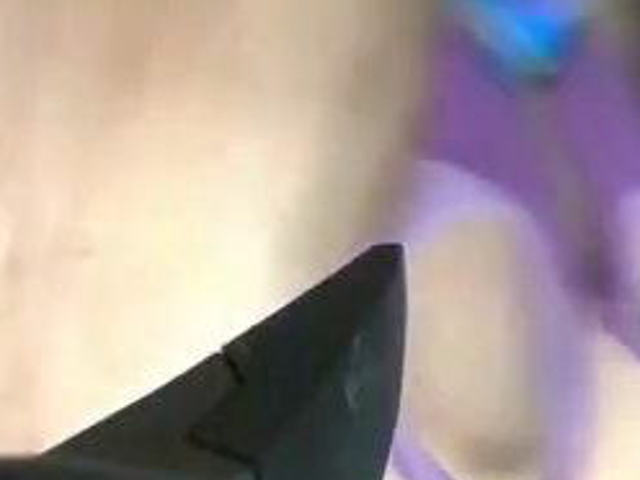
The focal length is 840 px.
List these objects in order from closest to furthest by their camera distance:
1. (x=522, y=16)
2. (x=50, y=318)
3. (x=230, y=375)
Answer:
(x=230, y=375) → (x=522, y=16) → (x=50, y=318)

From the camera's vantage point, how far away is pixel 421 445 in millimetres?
177

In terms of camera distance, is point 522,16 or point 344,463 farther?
point 522,16

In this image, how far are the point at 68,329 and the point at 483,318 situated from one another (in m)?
0.074

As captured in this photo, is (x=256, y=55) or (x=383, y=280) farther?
(x=256, y=55)

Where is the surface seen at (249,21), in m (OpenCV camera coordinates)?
(-0.010, -0.033, 0.131)

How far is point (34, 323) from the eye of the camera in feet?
0.526

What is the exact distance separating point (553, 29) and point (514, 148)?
2.2cm

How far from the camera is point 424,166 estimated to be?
0.473ft

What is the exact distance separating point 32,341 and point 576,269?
0.320ft

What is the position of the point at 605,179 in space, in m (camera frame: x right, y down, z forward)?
(0.051, -0.011, 0.145)

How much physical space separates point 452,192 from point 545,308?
0.032 metres

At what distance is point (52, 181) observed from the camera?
14.6 cm

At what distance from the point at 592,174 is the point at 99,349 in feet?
0.306

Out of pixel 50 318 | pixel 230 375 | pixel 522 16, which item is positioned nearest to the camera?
pixel 230 375

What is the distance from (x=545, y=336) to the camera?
16.3 centimetres

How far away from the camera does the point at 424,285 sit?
15.7cm

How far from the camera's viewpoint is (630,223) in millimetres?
150

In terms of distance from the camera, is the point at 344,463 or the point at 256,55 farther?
the point at 256,55

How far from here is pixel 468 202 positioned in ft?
0.485

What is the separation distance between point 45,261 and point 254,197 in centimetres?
3.6

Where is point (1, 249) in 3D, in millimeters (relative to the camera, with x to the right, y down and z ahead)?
(-50, 1, 153)

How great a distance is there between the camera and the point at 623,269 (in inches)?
6.09
